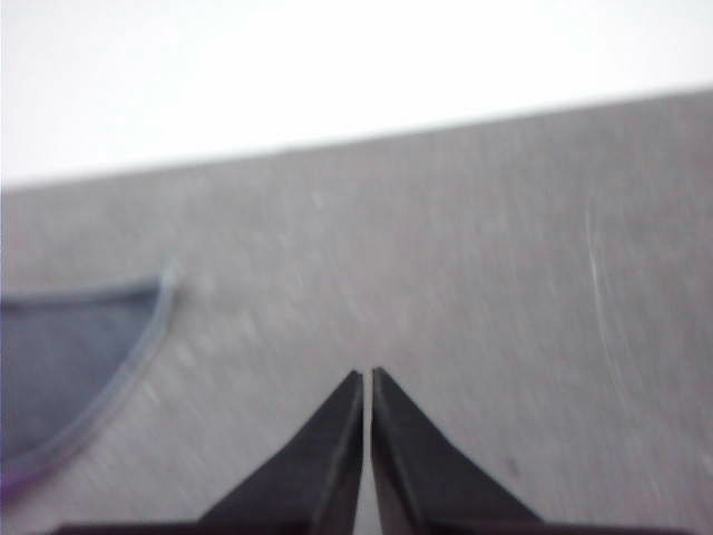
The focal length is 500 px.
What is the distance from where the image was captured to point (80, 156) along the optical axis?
781 millimetres

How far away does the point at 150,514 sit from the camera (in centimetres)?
27.4

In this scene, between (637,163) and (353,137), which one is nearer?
(637,163)

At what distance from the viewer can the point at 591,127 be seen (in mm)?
600

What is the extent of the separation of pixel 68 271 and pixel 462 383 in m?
0.44

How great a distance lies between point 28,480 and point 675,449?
1.201 ft

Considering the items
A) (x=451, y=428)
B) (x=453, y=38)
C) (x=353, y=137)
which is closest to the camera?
(x=451, y=428)

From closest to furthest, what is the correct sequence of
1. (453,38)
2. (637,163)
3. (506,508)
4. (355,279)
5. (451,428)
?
1. (506,508)
2. (451,428)
3. (355,279)
4. (637,163)
5. (453,38)

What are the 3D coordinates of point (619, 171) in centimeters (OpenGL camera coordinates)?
(25.2, 9.4, -50.3)

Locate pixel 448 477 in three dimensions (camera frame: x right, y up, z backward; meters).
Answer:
(0.012, -0.032, -0.077)

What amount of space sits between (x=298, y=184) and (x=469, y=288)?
306 mm

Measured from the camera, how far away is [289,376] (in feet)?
1.12

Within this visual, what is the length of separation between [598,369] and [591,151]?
12.95 inches

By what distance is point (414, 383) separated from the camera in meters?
0.32

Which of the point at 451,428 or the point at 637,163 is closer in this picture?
the point at 451,428

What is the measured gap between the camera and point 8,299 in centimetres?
49.6

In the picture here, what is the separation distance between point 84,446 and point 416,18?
0.57 metres

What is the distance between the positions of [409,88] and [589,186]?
0.29 meters

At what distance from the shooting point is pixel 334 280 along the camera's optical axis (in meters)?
0.43

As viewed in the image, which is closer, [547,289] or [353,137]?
[547,289]

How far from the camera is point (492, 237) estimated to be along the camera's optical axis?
1.451 feet

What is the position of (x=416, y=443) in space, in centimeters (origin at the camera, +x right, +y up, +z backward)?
(0.9, -3.1, -8.8)

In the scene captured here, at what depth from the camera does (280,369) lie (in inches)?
13.78
